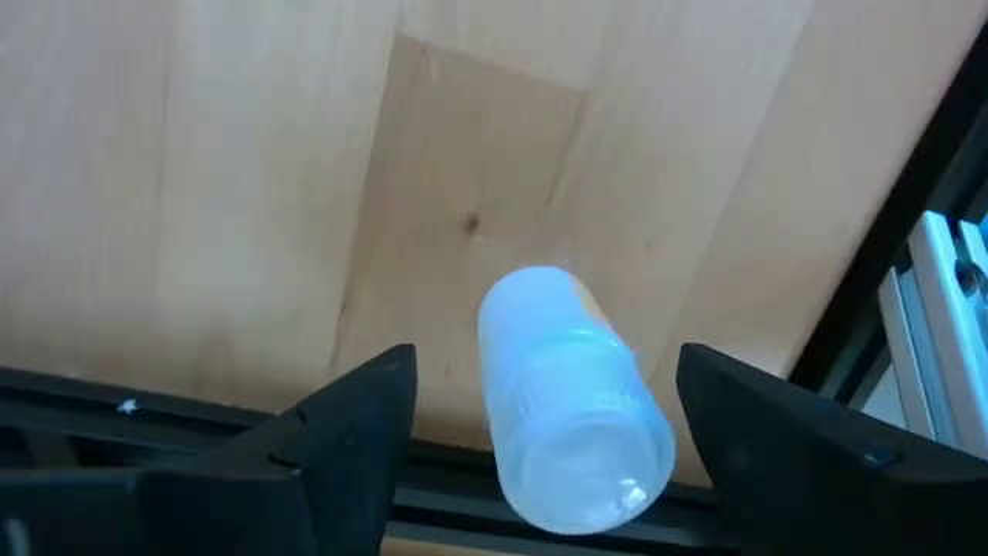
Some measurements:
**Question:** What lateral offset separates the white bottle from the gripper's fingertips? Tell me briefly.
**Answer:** For the white bottle: 4 millimeters right.

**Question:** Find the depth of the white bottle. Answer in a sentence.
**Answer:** That's 87 millimeters.

